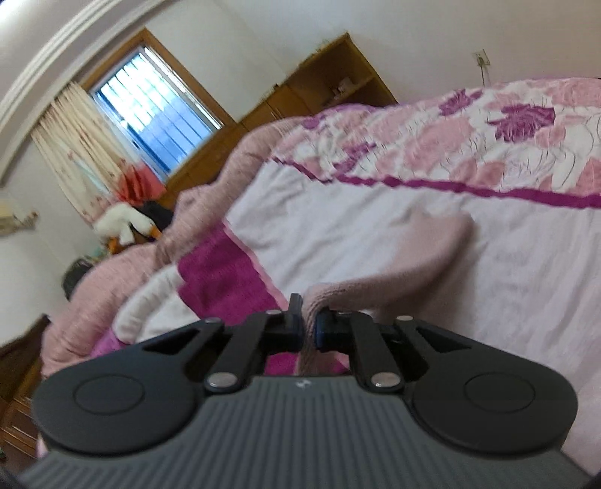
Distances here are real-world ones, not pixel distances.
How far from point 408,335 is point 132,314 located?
2.460 feet

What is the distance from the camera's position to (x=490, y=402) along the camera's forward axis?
4.1cm

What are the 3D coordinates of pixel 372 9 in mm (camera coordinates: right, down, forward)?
(398, -1318, 1223)

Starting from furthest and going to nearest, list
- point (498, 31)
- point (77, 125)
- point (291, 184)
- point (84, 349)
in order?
1. point (77, 125)
2. point (498, 31)
3. point (84, 349)
4. point (291, 184)

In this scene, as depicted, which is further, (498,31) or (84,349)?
(498,31)

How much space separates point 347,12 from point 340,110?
3.965 feet

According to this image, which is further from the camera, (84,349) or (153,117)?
(153,117)

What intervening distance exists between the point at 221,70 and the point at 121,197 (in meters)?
1.551

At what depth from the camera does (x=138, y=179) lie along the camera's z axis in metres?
2.125

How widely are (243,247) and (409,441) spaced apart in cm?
50.8

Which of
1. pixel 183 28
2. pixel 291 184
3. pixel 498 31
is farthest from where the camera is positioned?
pixel 183 28

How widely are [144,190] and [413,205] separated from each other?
243.7 centimetres

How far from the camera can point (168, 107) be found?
2.423m

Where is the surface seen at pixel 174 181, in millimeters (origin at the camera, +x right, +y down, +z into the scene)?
(-1115, -436, 2184)

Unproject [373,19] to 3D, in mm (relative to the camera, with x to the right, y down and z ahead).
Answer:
(414, -1292, 1298)

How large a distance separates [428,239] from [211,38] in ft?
9.899

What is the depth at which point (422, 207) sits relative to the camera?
0.933ft

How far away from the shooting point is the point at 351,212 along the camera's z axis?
0.377 meters

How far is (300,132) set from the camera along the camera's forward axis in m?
0.821

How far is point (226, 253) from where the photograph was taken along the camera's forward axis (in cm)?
53.4

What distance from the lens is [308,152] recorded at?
644 millimetres

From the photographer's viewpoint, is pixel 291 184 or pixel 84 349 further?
pixel 84 349

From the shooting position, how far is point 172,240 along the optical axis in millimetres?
679
